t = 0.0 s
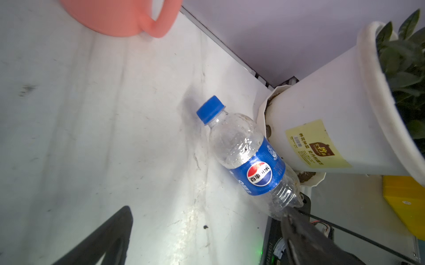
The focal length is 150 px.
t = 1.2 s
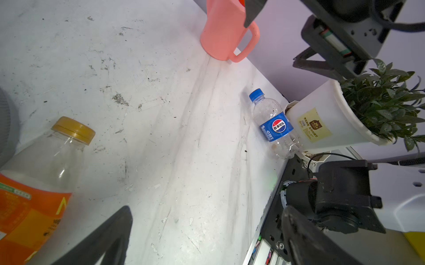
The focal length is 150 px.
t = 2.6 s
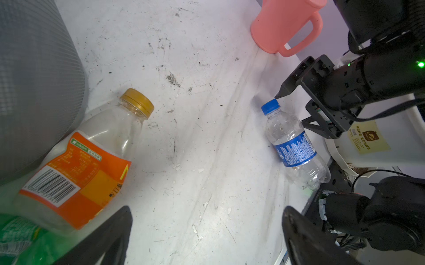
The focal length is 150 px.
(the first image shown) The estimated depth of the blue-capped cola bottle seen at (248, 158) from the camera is 156 mm.
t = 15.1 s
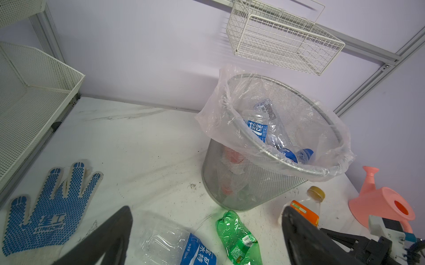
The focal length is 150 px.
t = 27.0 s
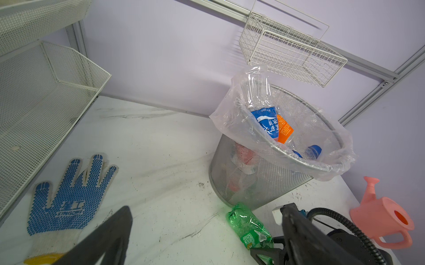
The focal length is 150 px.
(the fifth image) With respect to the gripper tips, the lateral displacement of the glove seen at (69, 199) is 321 mm left.
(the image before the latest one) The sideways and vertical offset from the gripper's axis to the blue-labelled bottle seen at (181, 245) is 59 mm left and 286 mm down.
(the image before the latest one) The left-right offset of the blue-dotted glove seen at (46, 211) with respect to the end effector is 352 mm left.
